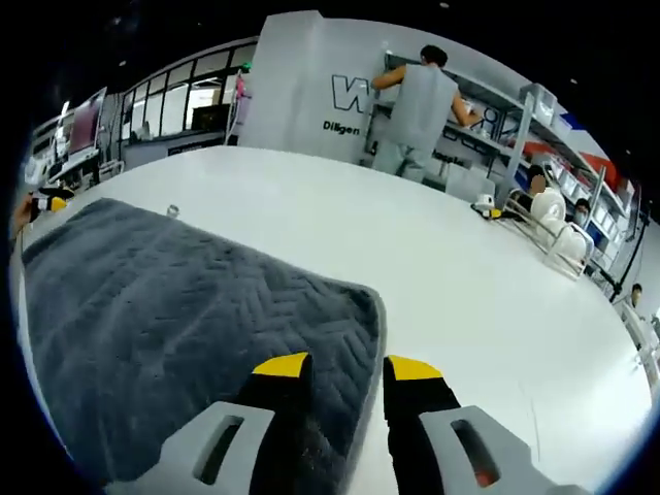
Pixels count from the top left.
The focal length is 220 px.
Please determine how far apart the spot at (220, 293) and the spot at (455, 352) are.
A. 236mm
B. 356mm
A

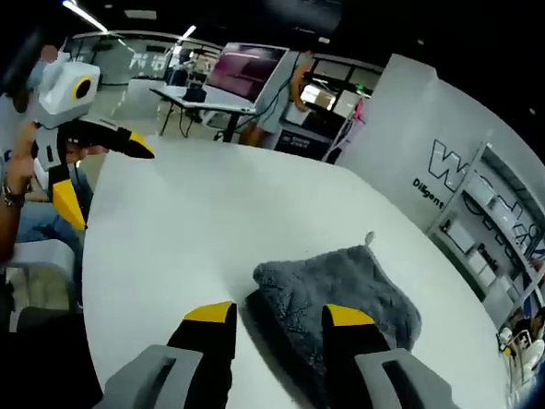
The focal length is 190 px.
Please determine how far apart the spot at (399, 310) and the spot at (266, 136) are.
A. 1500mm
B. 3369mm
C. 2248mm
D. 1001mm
C

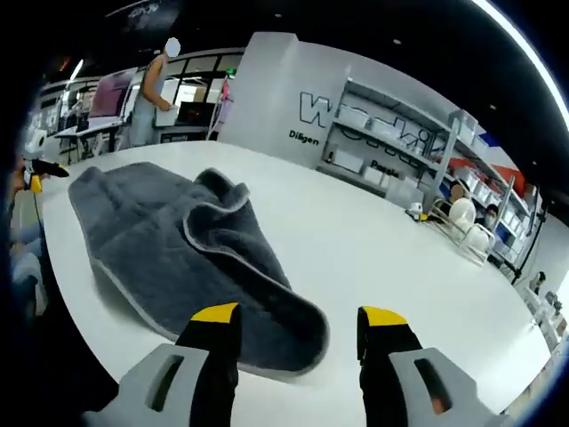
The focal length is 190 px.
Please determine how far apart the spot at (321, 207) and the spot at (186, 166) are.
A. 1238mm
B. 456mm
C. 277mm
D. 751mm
B

